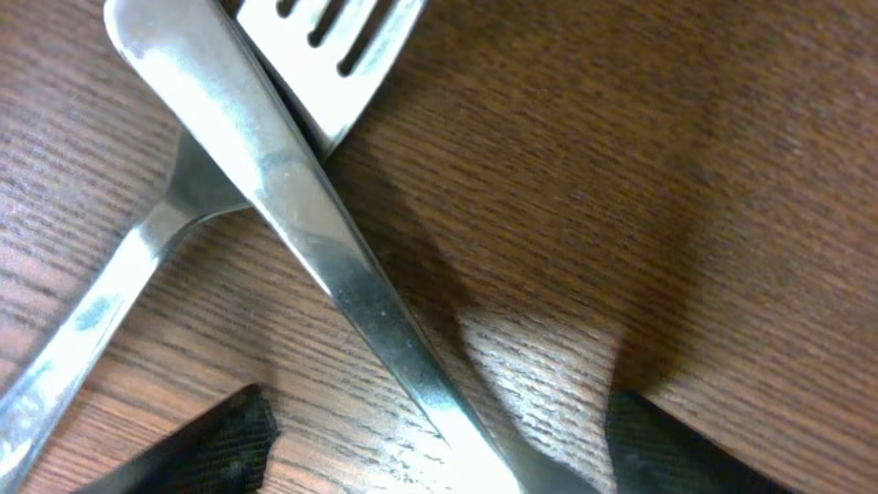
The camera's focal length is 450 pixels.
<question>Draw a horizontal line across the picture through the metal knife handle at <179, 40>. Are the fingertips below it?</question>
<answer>yes</answer>
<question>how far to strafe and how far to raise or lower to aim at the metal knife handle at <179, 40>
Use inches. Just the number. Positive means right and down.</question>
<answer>(-1.7, -2.8)</answer>
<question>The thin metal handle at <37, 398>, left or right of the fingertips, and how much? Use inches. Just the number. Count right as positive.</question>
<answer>-3.6</answer>
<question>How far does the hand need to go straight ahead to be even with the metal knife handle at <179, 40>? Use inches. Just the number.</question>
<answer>0.4</answer>
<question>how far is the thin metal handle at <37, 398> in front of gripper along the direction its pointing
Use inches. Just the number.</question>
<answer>0.2</answer>
